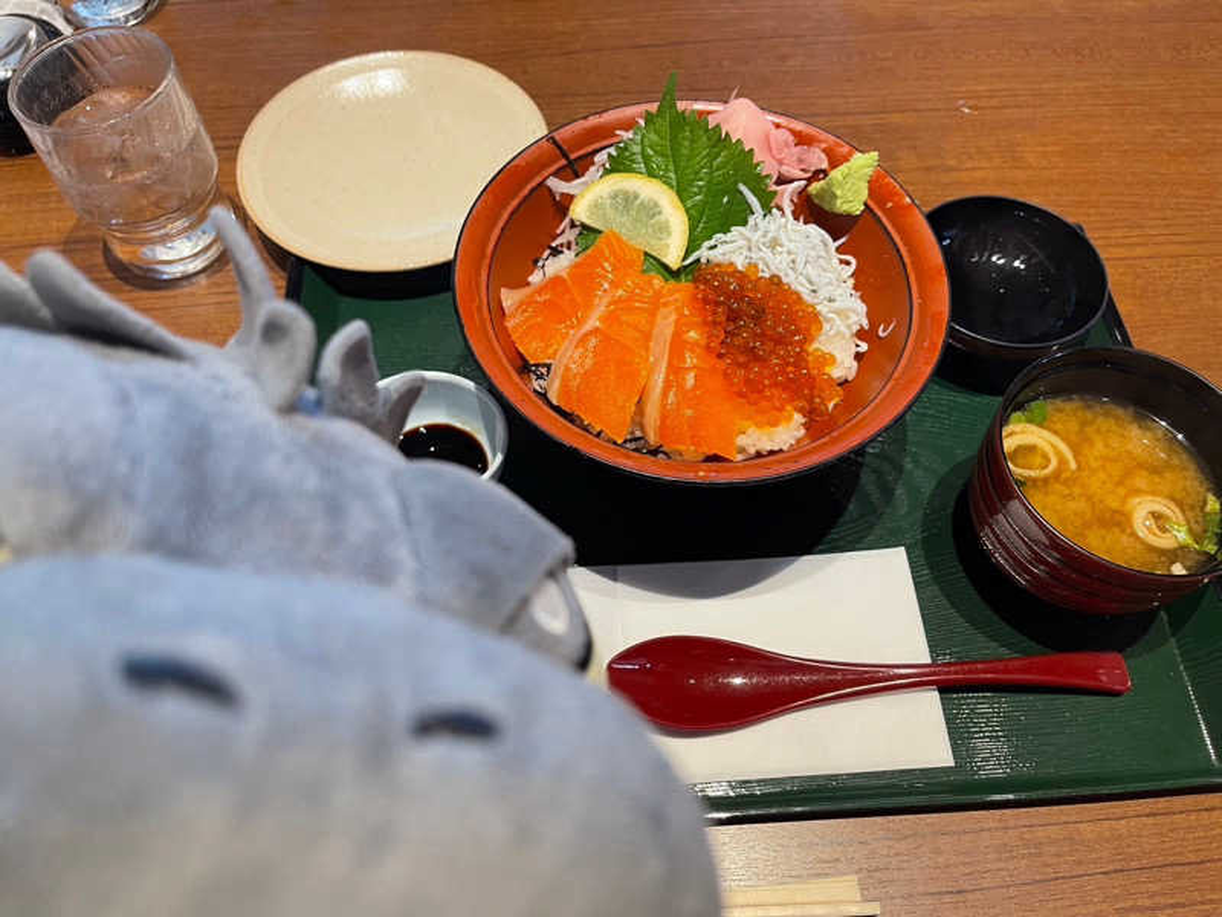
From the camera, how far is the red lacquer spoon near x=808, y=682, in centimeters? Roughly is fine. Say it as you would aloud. Thirty-eight centimetres
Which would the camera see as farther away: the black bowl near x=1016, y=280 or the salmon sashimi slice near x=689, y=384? The black bowl
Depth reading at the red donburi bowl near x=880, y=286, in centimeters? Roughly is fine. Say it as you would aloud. Forty-four centimetres
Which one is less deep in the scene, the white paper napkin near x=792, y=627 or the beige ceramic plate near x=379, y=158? The white paper napkin
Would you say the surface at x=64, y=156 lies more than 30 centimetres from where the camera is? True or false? True
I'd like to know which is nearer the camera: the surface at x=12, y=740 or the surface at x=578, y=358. The surface at x=12, y=740
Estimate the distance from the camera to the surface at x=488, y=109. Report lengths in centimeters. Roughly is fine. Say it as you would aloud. Fifty-three centimetres
